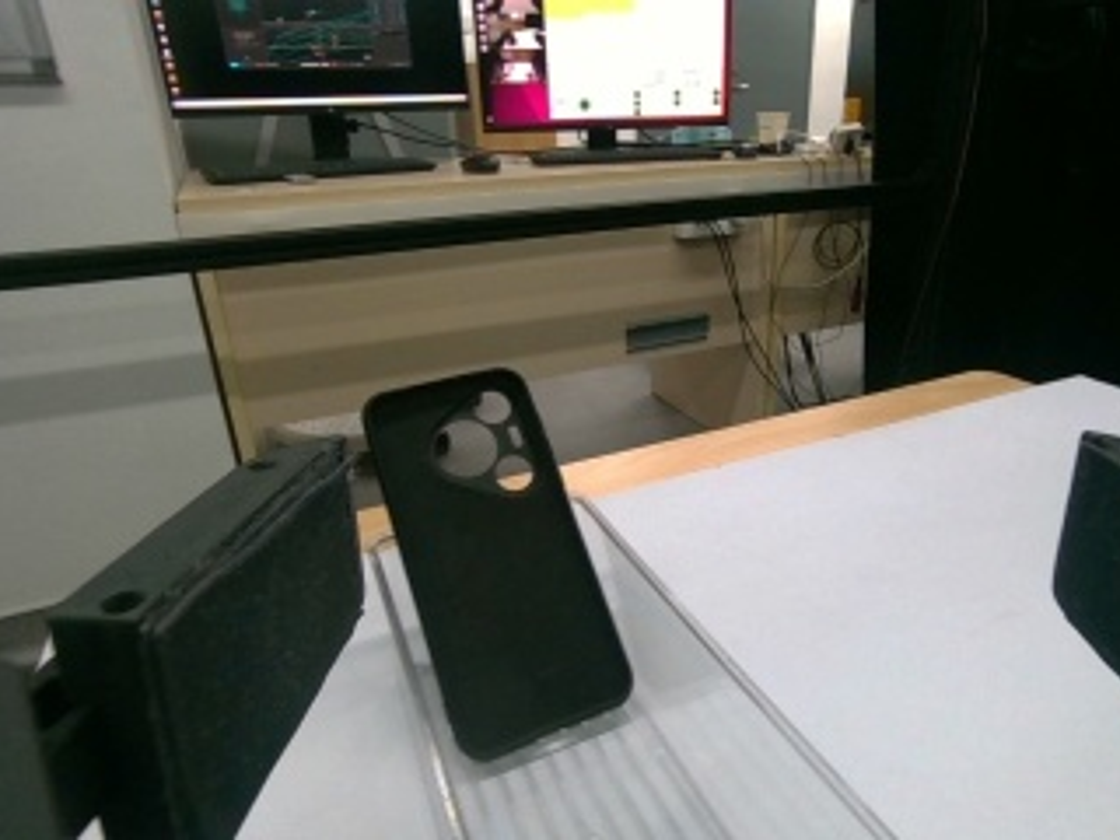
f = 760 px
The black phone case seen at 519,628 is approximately 0.076 m in width.
